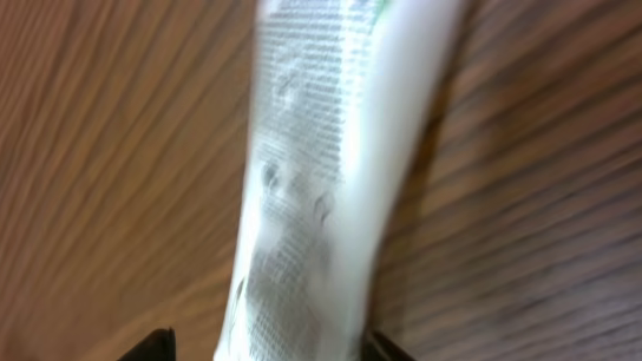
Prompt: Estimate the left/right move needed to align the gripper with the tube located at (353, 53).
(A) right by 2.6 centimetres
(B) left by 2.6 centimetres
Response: A

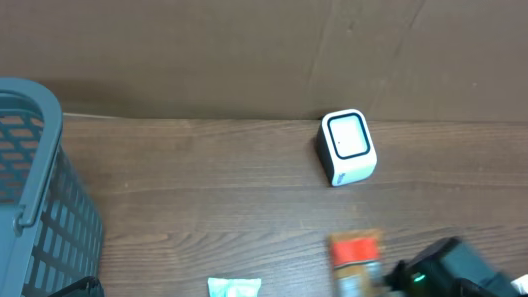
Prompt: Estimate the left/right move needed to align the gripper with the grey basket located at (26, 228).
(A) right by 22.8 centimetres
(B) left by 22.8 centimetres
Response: B

